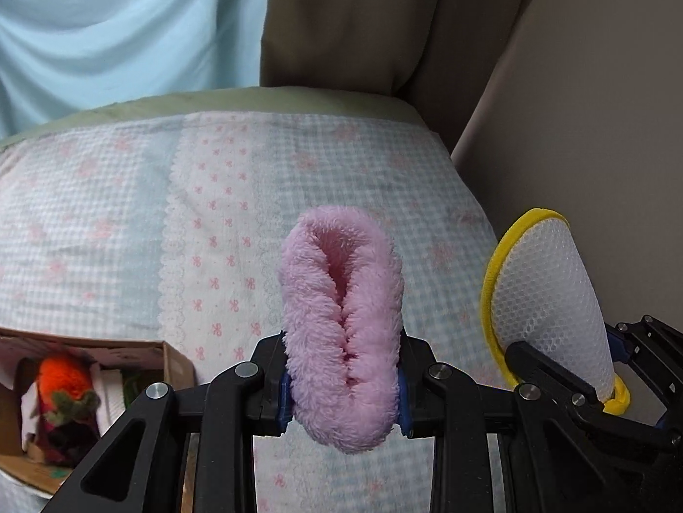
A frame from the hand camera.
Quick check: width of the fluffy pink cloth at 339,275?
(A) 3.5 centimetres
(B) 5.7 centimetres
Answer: A
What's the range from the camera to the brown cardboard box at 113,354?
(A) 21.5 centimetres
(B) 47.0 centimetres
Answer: A
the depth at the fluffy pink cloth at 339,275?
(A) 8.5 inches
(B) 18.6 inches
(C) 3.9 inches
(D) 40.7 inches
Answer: C
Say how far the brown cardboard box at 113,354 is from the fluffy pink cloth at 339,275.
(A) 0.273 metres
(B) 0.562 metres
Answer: A
